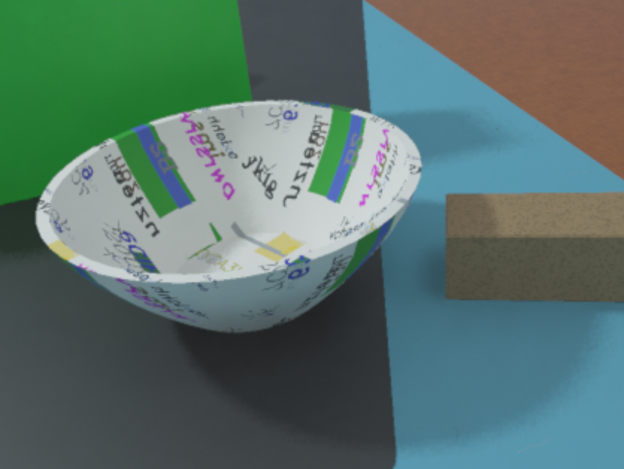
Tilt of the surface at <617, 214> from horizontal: 0°
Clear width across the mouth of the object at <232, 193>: 4.7 in
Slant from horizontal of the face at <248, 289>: 64°
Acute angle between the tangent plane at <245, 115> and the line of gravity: 22°
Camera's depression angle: 32°
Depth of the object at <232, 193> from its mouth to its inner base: 1.7 in
